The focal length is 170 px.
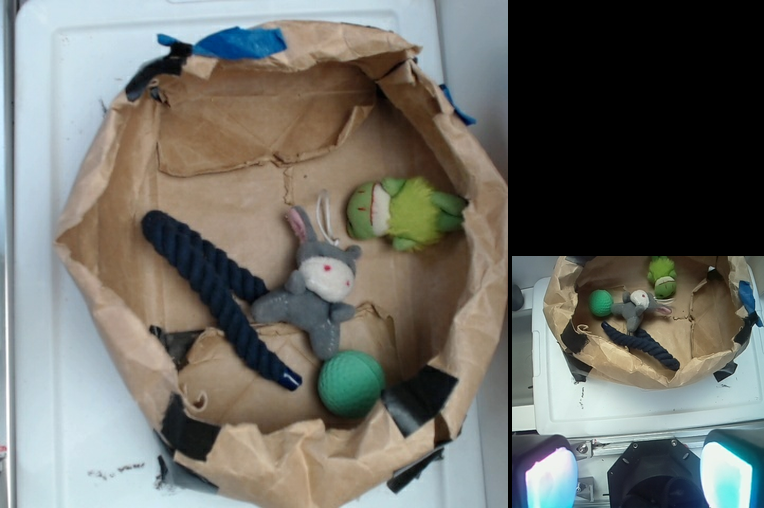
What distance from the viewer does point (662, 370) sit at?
26.2cm

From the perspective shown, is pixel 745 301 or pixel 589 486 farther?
pixel 589 486

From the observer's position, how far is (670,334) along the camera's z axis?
0.964ft

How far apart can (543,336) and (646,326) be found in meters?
0.187

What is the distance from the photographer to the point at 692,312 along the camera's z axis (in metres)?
0.296

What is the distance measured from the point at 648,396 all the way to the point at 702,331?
0.469ft

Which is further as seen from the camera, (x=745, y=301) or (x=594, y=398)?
(x=594, y=398)

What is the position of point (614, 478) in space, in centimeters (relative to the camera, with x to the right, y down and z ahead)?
(-3.6, 14.7, 25.7)

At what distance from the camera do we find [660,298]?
0.978ft

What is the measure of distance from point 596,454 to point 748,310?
0.293 metres

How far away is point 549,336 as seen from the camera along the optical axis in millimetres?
306

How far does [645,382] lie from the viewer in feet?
0.562

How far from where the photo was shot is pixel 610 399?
292mm

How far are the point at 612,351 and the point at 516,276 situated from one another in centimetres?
30.4

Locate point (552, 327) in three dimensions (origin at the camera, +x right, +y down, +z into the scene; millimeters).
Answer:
(-98, -62, 192)

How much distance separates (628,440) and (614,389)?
0.293 feet

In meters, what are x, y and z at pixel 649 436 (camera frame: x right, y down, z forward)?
(0.019, 0.091, 0.286)

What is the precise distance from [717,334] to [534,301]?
0.344m

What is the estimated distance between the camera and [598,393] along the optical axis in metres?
0.293

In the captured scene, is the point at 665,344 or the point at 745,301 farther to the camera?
the point at 665,344

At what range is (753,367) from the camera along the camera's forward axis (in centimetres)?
30.0
